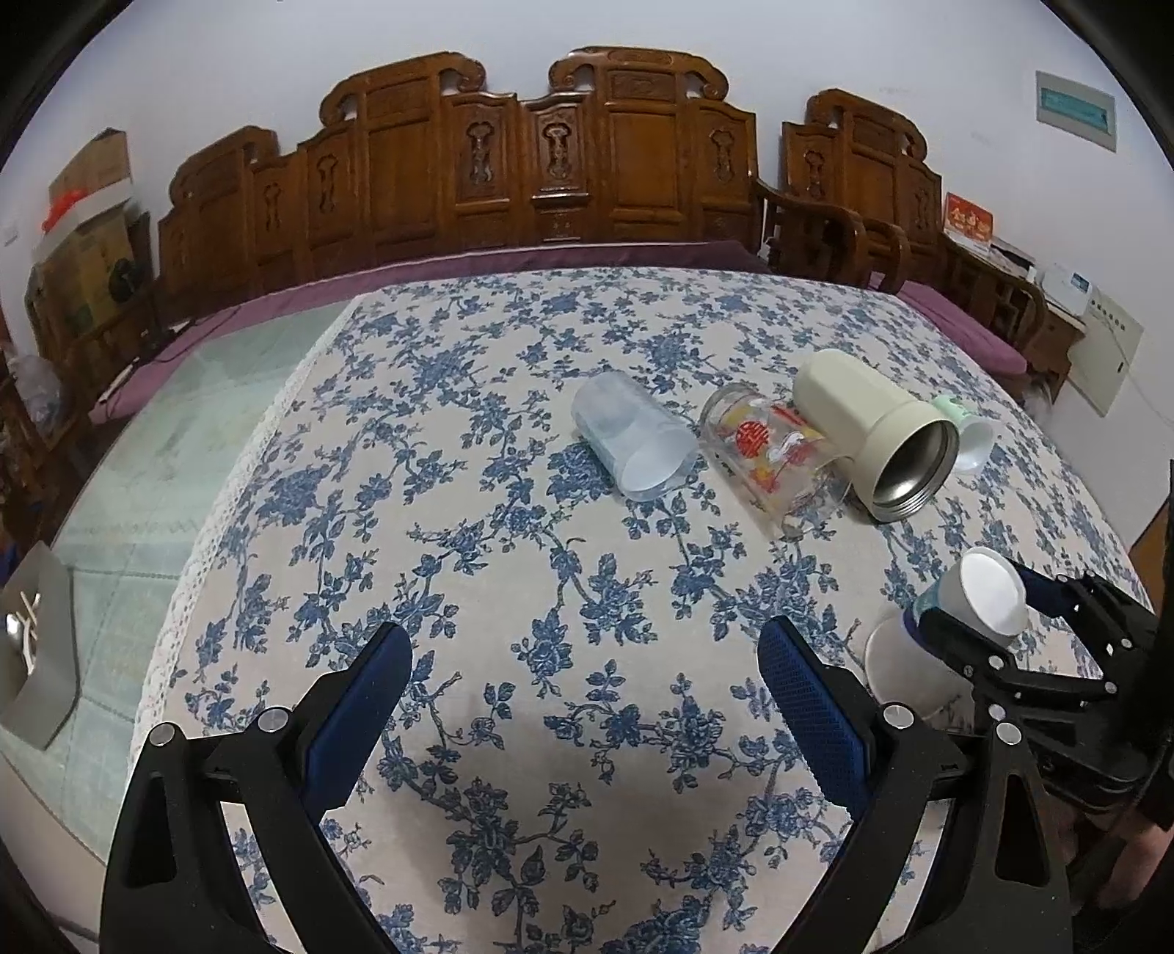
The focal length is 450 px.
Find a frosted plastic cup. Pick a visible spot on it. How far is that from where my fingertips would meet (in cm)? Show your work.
Where the fingertips would meet: at (585, 616), depth ≈ 13.1 cm
Frosted plastic cup: at (646, 445), depth ≈ 28.7 cm
Ahead = object depth − fingertip depth = 28.7 − 13.1 = 15.6 cm
Right of the fingertips ≈ 3.9 cm
Down from the fingertips ≈ -6.9 cm
Total distance = √(ahead² + right² + down²) = √(15.6² + 3.9² + (-6.9)²) = 17.5 cm
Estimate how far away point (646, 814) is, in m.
0.168
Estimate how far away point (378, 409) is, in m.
0.379
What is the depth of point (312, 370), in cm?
44.6
